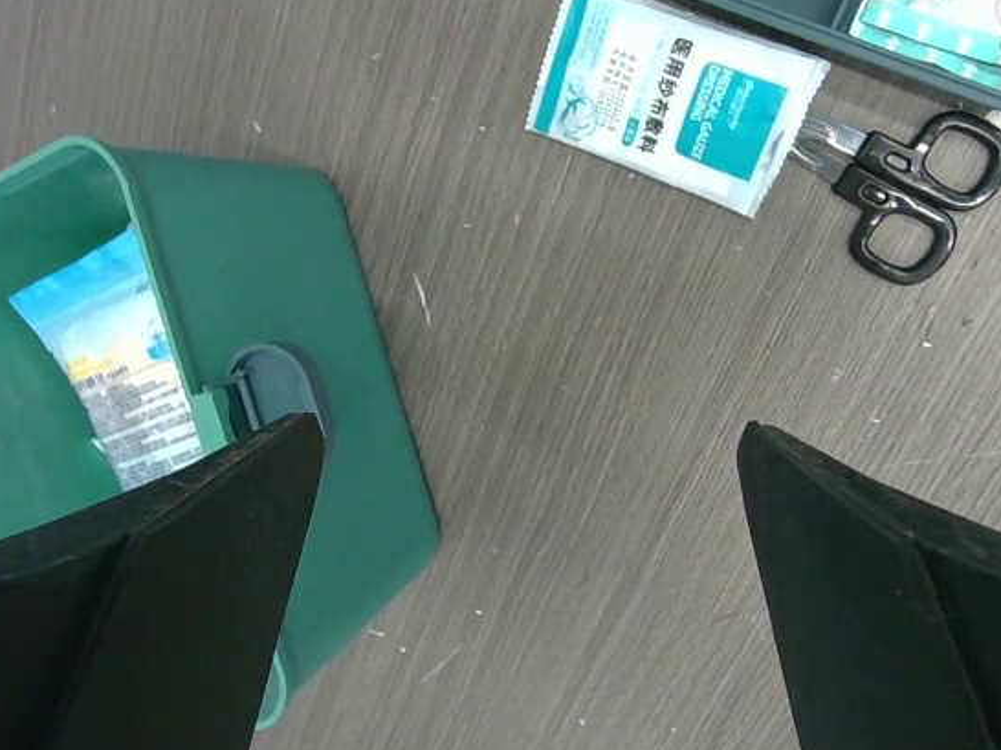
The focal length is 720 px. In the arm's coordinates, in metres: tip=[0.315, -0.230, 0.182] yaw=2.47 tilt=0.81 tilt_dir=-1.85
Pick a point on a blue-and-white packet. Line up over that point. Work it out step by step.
Blue-and-white packet: at (653, 88)
Spot straight below the gripper: (677, 337)
Gap right in the image ≈ -0.010 m
Gap up in the image ≈ 0.097 m
Image right, in the arm's axes = (cos(yaw), sin(yaw)) = (cos(2.47), sin(2.47)) = (-0.783, 0.622)
Image up, in the arm's axes = (-sin(yaw), cos(yaw)) = (-0.622, -0.783)
Move = gap right × image right + gap up × image up = -0.010 × (-0.783, 0.622) + 0.097 × (-0.622, -0.783) = (-0.053, -0.082) m
Target = tip + move = (0.315, -0.230) + (-0.053, -0.082) = (0.262, -0.312) m
Length of the move = √((-0.053)² + (-0.082)²) = 0.098 m
Lined up already (within 0.02 m)? 0.098 ≥ 0.02, so no
